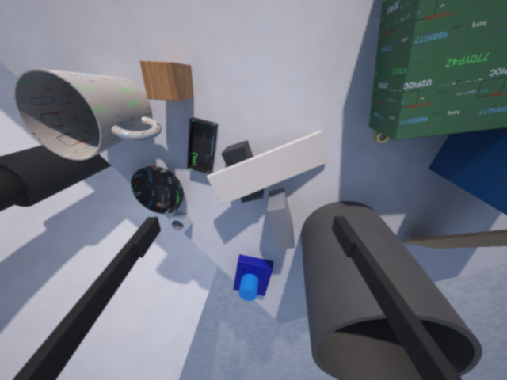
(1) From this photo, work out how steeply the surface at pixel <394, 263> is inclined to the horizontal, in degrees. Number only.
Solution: 89
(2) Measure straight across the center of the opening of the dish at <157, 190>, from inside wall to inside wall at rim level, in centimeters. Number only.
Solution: 7.5
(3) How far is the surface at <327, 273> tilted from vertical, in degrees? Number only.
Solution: 1
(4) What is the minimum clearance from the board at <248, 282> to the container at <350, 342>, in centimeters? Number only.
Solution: 6.6
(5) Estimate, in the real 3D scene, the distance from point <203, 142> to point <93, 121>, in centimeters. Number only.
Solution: 13.8
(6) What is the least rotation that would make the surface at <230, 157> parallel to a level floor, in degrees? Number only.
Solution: 0
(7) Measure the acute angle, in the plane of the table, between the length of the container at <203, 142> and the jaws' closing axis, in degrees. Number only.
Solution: 77
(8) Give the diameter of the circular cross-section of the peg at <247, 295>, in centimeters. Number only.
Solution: 3.2
